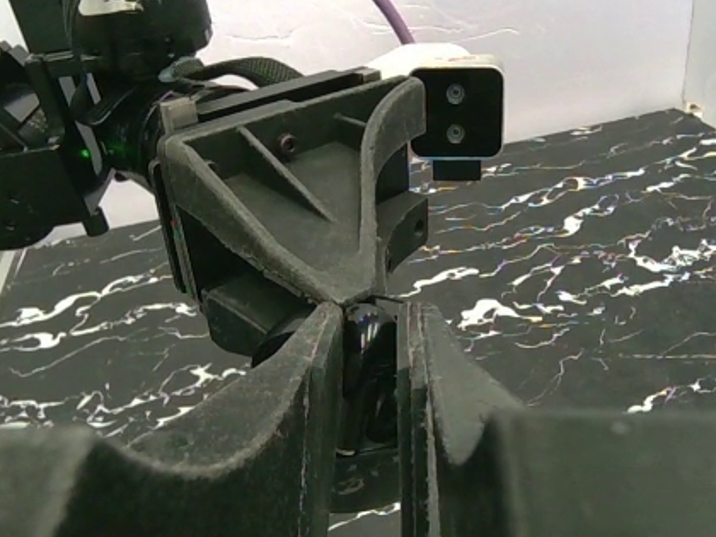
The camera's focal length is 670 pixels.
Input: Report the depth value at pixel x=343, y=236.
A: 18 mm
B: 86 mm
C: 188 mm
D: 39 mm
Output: C: 188 mm
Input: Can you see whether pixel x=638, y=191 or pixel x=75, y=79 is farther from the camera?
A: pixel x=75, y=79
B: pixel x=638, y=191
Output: B: pixel x=638, y=191
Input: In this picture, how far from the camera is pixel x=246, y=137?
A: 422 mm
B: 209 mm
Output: B: 209 mm
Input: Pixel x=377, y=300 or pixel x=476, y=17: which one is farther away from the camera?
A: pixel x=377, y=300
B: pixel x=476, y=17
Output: B: pixel x=476, y=17
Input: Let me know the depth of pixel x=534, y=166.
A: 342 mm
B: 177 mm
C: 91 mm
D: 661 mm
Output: D: 661 mm
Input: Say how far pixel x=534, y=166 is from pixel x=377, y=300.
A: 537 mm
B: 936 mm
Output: A: 537 mm
